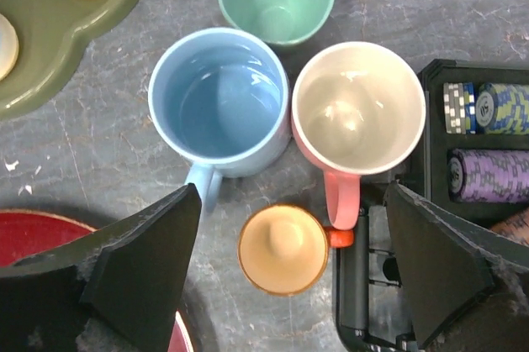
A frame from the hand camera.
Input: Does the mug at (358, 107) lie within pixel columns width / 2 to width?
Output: Yes.
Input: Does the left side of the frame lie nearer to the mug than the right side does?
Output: No.
